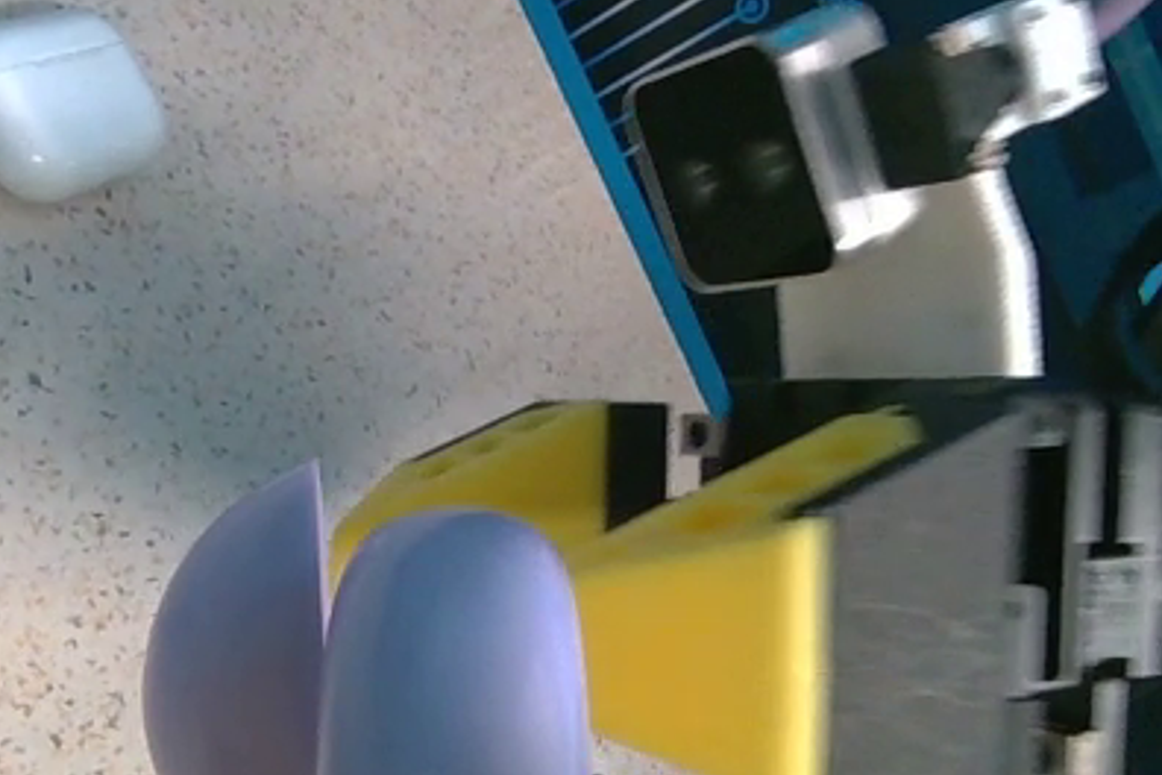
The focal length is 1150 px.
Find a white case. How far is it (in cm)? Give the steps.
Location: (51, 101)
Edges: (6, 17), (93, 190)
Span in the image = sqrt((93 - 6)**2 + (190 - 17)**2) = 194 px
Actual span ~ 4.5 cm
Depth = focal length * actual span / span in the image = 1150 * 4.5 / 194 = 26.7 cm
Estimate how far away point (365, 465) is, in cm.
35.6
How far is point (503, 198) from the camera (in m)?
0.494
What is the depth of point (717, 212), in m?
0.205
